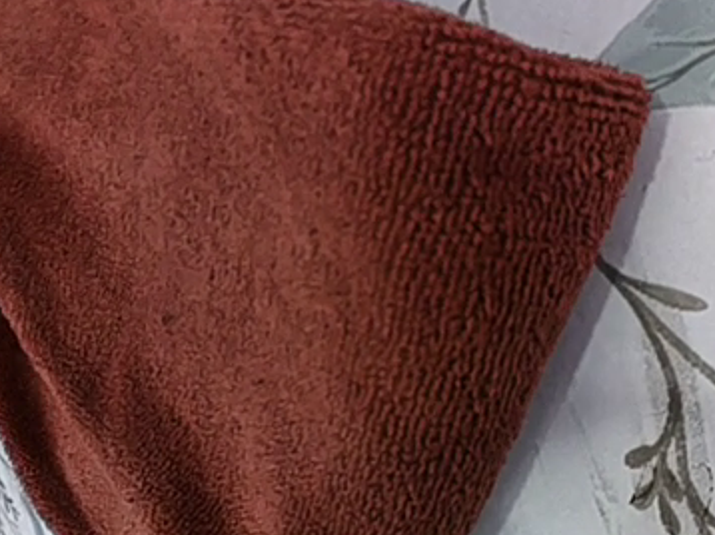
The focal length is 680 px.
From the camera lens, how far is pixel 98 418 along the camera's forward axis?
0.129 meters

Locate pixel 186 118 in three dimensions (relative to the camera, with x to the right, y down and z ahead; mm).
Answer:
(-28, -25, 108)

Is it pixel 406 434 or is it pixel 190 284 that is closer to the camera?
pixel 406 434

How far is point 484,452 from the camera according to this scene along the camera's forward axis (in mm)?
89

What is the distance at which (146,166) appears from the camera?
0.384ft

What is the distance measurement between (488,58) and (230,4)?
42 millimetres

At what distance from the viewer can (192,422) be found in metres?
0.116

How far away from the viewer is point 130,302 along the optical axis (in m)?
0.124

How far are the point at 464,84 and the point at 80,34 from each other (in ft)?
0.281

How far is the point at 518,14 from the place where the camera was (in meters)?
0.088

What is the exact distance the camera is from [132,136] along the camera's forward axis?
0.118 m

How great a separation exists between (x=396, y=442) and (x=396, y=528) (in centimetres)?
1.4

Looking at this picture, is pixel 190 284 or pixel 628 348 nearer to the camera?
pixel 628 348

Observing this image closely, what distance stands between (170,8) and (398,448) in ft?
0.259

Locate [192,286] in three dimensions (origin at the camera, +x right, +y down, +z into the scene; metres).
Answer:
(-0.028, 0.003, 0.113)

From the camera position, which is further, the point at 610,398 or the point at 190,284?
the point at 190,284

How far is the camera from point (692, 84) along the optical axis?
2.96 inches

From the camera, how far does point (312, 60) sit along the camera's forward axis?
87mm

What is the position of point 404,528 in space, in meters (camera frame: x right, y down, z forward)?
(0.007, 0.038, 0.094)

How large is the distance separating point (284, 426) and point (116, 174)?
2.29 inches

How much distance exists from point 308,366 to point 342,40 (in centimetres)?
4.5
